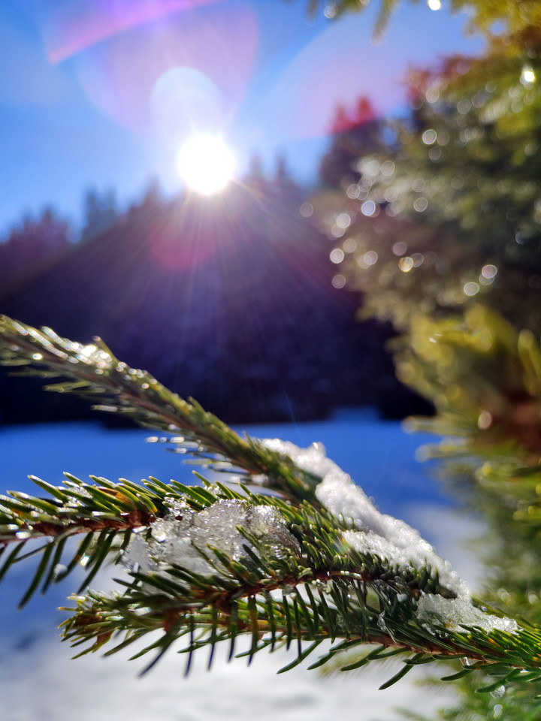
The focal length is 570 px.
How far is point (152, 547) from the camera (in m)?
0.131
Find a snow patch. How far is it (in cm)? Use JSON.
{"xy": [391, 540], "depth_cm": 17.7}
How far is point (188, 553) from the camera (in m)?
0.131
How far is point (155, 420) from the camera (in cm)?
21.6
